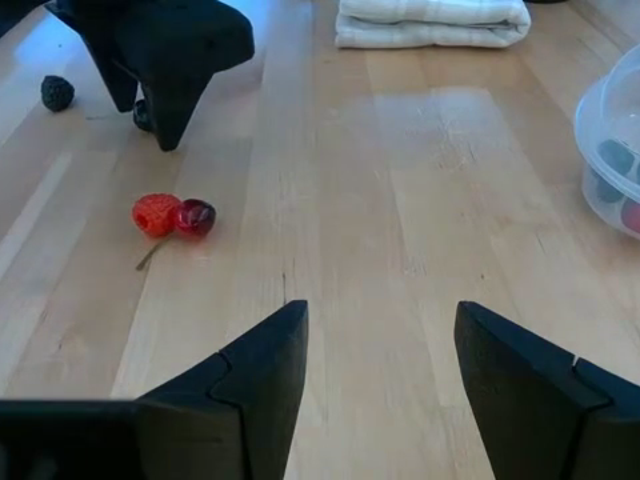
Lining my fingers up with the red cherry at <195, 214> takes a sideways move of 9.3 cm left.
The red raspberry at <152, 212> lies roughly 17.6 cm from the fingertips.
